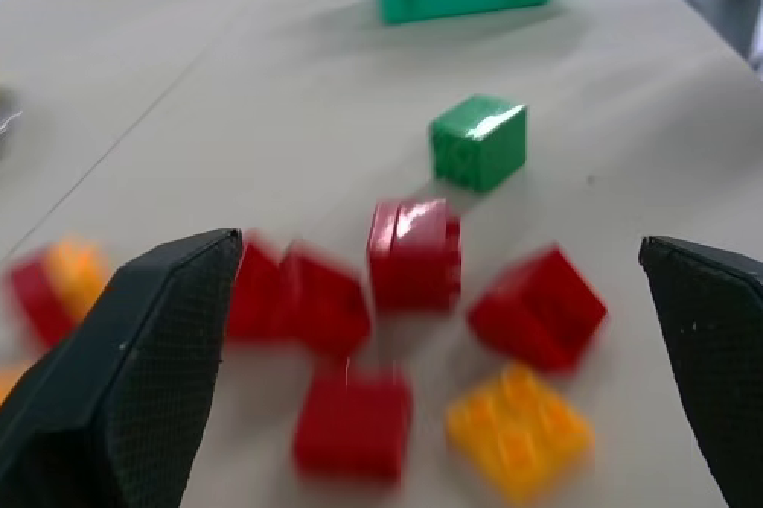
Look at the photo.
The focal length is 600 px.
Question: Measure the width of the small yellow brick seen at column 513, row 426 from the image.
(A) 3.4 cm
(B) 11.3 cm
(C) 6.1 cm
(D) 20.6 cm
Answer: (A)

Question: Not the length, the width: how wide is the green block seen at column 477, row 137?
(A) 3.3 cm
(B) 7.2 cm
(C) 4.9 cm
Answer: (C)

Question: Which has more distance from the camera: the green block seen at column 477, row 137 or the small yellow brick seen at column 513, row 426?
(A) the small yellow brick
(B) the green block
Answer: (B)

